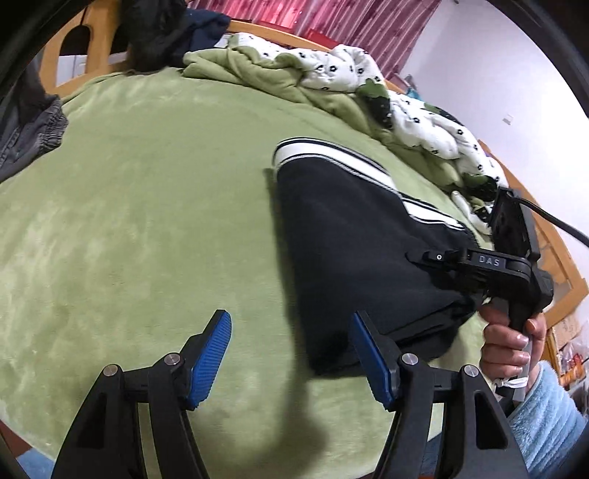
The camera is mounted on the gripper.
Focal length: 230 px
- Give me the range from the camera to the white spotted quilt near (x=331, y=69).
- Approximately 22.2 inches
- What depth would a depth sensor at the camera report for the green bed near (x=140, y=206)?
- Approximately 7.1 inches
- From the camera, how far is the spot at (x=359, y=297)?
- Approximately 6.2 inches
